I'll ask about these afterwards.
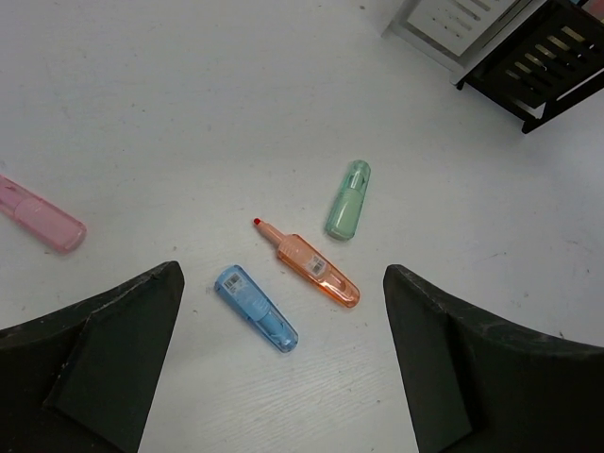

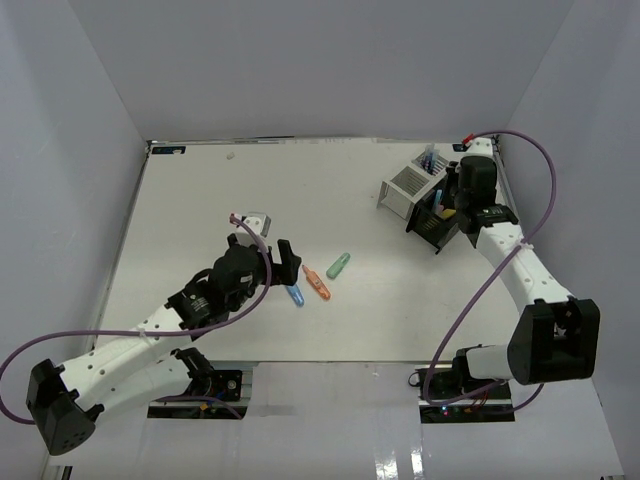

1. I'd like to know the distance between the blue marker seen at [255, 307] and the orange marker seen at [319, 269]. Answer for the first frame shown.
2.6 inches
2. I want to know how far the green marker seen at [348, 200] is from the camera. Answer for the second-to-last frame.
13.9 inches
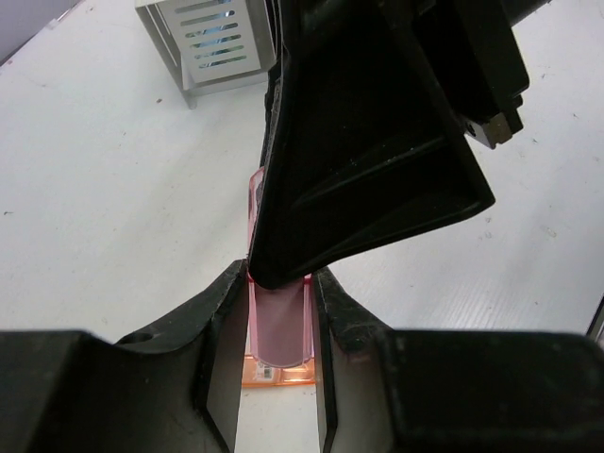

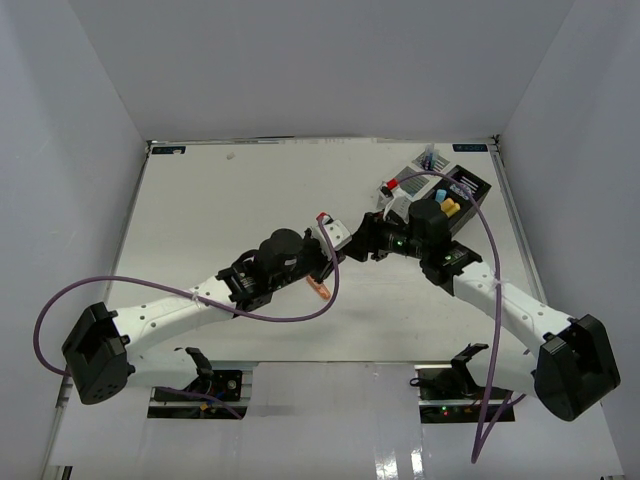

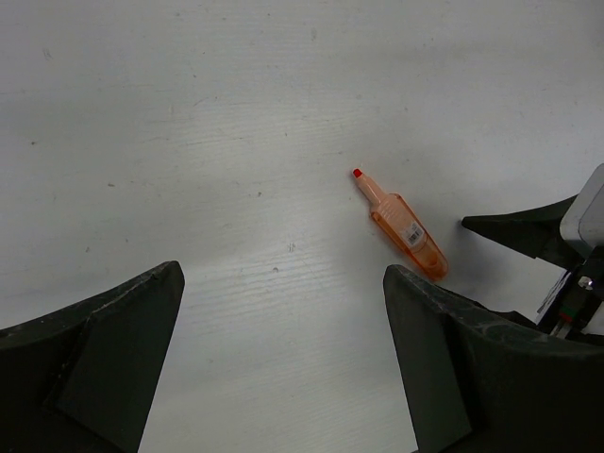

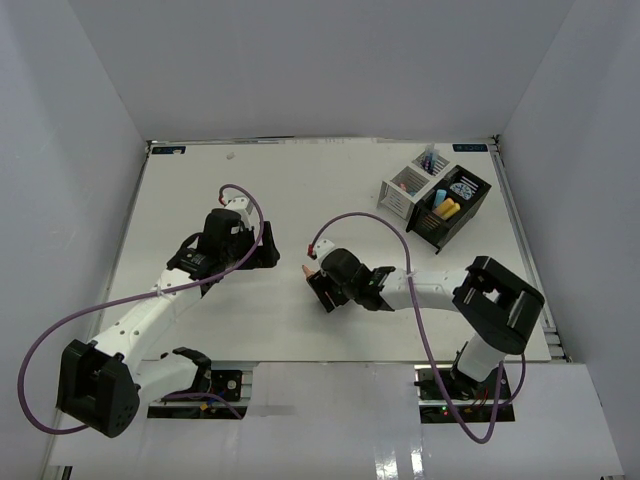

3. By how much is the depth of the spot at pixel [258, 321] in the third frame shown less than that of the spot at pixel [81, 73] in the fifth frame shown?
2.9 inches
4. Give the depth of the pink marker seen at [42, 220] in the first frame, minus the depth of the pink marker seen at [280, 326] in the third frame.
5.2 inches
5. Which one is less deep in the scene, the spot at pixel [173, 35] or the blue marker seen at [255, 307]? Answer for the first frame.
the blue marker seen at [255, 307]
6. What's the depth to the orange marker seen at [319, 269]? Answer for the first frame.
12.8 inches
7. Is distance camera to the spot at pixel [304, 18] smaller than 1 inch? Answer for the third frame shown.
nope
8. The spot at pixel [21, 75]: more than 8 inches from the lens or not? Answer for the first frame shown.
yep
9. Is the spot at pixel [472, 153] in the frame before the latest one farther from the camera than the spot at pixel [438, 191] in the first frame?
nope
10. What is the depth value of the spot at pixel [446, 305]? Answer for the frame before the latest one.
3.8 inches
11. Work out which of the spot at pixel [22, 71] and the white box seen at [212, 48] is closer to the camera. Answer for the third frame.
the white box seen at [212, 48]
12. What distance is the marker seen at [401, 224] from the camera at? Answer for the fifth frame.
11.0 inches
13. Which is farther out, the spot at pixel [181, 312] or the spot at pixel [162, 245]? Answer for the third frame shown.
the spot at pixel [162, 245]
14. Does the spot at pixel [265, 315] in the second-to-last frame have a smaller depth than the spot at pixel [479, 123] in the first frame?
yep
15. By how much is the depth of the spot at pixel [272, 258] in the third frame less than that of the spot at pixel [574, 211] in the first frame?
12.6 inches
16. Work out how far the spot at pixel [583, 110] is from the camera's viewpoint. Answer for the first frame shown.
19.7 inches
